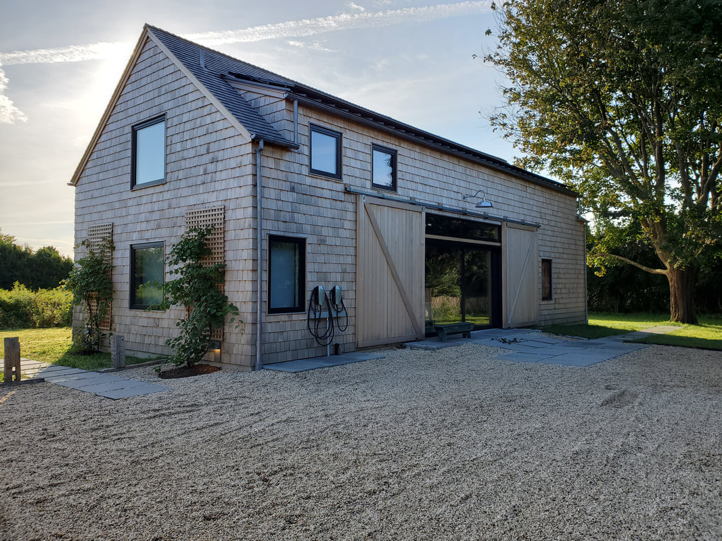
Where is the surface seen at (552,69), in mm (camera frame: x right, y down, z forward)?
(6059, -6348, 15148)

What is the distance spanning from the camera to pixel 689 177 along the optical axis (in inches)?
639

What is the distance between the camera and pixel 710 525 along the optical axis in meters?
2.73

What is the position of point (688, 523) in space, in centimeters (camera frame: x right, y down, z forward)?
(188, 145, 275)

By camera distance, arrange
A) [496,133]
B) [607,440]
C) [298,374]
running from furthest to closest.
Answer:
1. [496,133]
2. [298,374]
3. [607,440]

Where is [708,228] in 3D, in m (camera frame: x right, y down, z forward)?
(9.55, -1.16, 13.17)

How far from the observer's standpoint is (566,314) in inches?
639

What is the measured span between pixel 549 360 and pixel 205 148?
23.8 ft

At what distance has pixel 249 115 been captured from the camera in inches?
320

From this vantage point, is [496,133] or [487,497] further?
[496,133]

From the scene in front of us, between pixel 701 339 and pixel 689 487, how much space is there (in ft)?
38.3

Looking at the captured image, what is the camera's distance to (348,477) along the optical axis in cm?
340

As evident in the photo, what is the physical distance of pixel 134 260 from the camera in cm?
985

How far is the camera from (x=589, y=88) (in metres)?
15.4

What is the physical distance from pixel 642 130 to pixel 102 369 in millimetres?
17484

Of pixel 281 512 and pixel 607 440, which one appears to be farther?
pixel 607 440

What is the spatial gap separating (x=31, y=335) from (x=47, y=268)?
22428mm

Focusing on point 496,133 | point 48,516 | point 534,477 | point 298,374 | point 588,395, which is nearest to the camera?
point 48,516

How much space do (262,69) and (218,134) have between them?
5216 mm

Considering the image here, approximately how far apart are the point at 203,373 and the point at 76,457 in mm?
3756

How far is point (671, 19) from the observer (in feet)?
32.2

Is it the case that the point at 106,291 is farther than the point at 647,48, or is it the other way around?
the point at 647,48

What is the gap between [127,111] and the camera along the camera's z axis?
33.8 ft
